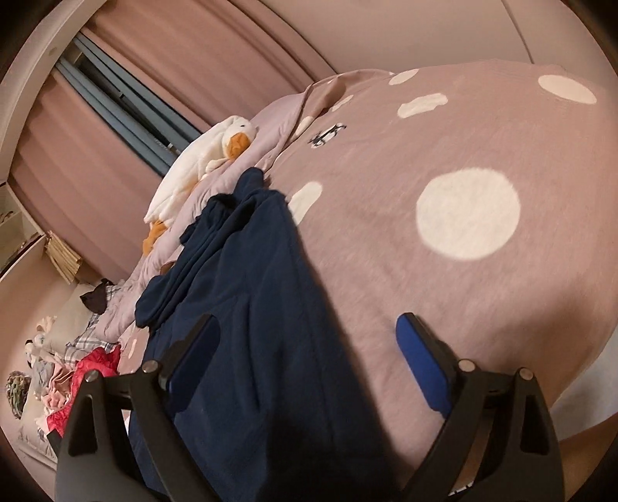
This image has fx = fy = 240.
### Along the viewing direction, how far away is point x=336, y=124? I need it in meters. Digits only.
0.387

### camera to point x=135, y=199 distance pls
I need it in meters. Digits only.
1.270

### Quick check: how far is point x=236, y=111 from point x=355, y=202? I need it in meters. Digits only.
1.372

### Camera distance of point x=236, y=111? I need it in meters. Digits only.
1.197

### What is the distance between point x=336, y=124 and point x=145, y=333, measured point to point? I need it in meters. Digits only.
0.678

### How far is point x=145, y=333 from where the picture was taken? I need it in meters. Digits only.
0.499

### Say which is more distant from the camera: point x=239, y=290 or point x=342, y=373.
point x=239, y=290

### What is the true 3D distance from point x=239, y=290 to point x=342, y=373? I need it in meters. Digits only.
0.139

